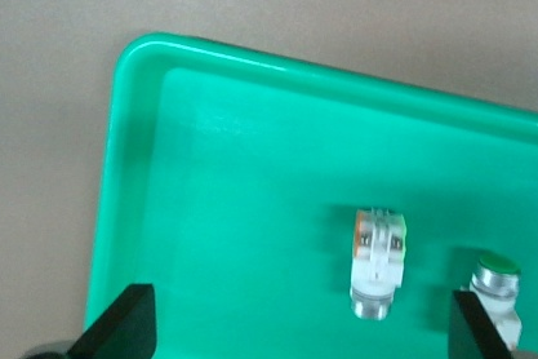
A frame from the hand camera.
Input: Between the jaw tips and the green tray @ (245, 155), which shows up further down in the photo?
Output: The jaw tips.
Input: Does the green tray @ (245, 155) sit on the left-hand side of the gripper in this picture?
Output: Yes.
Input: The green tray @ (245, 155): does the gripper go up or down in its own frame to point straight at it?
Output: Up.
